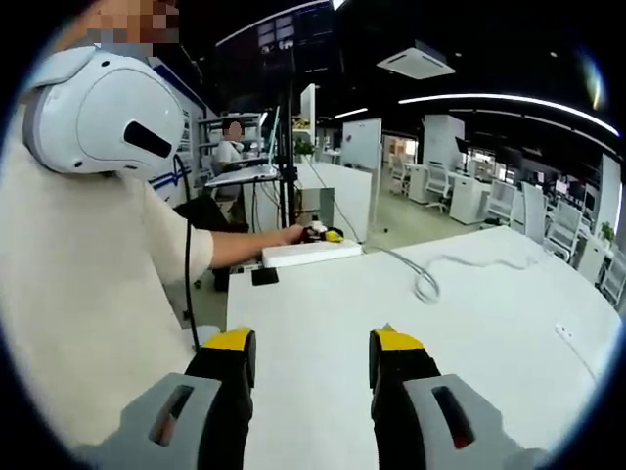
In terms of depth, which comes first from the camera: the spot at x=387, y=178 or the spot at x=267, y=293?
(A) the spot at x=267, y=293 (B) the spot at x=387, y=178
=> A
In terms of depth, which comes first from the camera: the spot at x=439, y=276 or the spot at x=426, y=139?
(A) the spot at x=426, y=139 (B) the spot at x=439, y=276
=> B
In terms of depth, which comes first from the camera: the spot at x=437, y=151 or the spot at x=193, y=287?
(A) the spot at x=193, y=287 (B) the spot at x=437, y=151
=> A
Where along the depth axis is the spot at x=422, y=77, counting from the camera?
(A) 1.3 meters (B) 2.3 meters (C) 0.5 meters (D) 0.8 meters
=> B
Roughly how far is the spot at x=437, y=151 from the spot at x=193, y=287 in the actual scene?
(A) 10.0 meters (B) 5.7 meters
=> B
